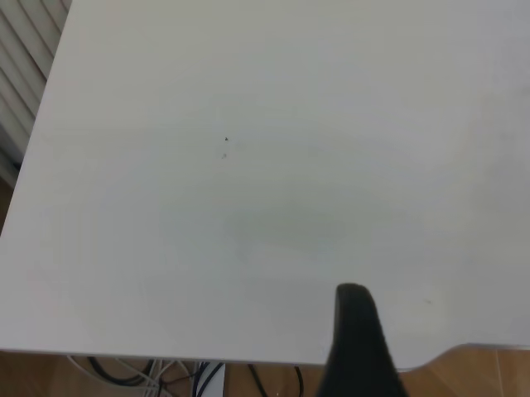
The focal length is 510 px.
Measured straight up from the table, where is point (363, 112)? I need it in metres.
Its height is 0.000 m.
